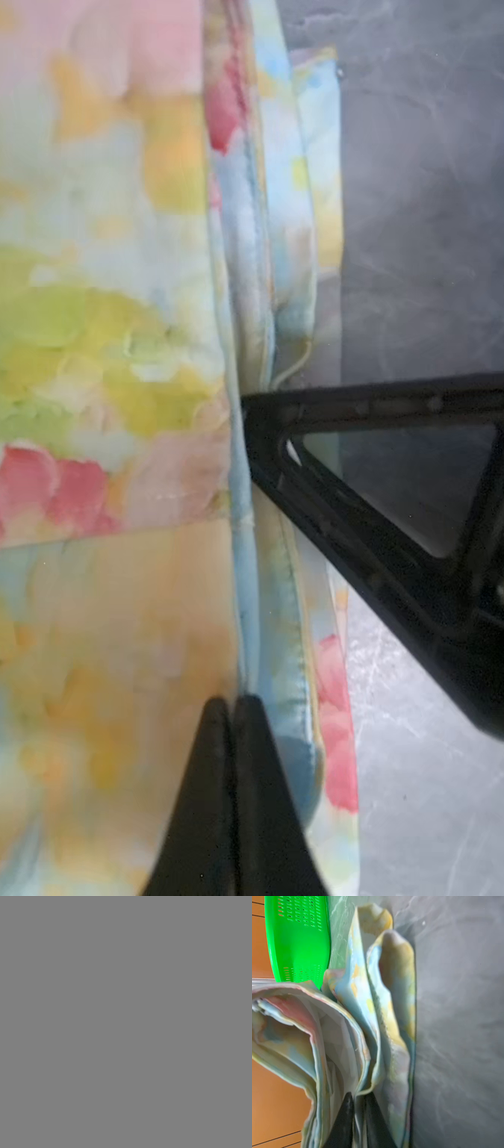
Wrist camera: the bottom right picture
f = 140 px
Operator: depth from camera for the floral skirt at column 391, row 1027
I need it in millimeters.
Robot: 74
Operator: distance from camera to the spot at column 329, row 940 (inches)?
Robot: 10.0
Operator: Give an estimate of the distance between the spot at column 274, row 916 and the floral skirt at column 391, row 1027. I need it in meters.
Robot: 0.238
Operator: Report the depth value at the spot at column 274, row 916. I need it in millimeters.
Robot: 181
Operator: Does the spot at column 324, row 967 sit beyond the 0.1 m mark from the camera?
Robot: Yes
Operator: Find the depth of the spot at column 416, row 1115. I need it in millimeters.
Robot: 79
